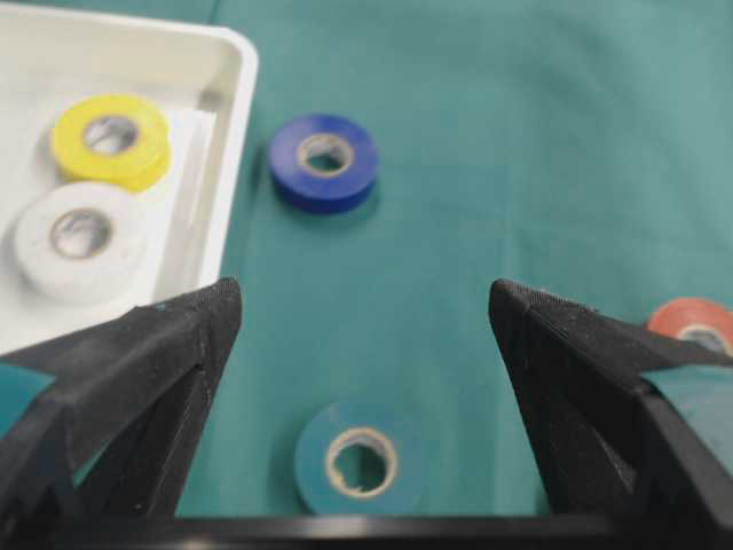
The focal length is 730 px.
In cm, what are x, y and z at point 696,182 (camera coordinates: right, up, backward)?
(25.8, 6.6, -55.0)

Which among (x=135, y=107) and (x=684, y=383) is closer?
(x=684, y=383)

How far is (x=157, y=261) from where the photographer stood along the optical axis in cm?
45.9

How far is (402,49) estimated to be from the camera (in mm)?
586

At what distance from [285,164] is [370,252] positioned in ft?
0.270

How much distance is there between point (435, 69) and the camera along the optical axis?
57.9 cm

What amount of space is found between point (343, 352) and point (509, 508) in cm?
13.0

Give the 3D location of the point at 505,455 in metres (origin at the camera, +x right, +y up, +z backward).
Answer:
(0.087, -0.107, -0.421)

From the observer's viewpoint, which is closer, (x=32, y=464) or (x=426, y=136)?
(x=32, y=464)

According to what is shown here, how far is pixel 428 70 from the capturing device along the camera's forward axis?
1.894ft

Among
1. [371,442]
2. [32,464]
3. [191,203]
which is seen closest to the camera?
[32,464]

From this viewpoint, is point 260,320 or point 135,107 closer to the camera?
point 260,320

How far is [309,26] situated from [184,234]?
0.220 metres

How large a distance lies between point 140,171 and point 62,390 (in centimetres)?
39.3

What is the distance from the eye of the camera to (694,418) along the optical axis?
89 mm

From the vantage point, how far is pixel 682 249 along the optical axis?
51.5 cm

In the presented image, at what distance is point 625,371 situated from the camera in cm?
10.1

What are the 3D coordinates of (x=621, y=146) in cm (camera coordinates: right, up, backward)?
(20.4, 9.5, -56.0)

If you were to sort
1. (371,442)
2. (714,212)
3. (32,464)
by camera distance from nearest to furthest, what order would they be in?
(32,464)
(371,442)
(714,212)

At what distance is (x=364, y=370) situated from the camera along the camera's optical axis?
0.438 meters

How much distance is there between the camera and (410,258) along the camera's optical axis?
48.4 centimetres

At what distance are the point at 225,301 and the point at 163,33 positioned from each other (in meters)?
0.404

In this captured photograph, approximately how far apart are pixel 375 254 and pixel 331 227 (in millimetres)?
35
